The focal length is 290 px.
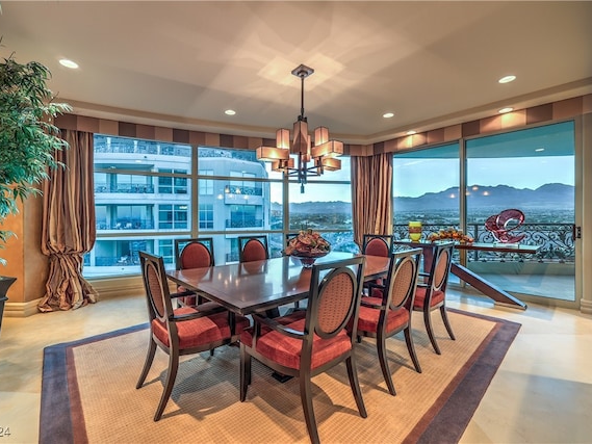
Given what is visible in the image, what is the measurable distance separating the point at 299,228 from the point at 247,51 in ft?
12.7

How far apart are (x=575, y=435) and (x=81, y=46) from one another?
450 centimetres

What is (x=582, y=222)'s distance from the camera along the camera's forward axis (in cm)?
379

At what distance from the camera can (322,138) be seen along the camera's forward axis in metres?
3.02

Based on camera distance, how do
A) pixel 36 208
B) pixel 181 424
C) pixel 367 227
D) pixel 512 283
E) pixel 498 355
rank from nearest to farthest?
pixel 181 424
pixel 498 355
pixel 36 208
pixel 512 283
pixel 367 227

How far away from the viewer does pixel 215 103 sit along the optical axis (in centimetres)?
375

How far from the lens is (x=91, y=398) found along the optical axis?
1.94 meters

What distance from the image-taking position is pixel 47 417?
1.75 m

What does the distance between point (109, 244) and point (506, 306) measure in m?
5.81

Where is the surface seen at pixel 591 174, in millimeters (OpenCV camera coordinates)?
(3593, -585, 3677)

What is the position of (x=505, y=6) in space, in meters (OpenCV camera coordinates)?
(1.47, -1.52, 2.10)

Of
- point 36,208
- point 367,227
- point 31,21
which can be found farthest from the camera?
point 367,227

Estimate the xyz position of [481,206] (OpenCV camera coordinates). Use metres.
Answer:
(2.90, -0.25, 4.66)

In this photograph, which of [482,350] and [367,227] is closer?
[482,350]

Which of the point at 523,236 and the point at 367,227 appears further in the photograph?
the point at 367,227

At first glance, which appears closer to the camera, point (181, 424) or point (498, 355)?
point (181, 424)

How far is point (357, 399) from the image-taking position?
1.86 m

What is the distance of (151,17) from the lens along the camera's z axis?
2071 millimetres

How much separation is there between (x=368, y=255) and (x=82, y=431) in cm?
325

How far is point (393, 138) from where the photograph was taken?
5.52 meters

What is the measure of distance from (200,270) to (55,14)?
223 cm

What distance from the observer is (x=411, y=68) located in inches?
115

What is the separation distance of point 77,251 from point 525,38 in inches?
217
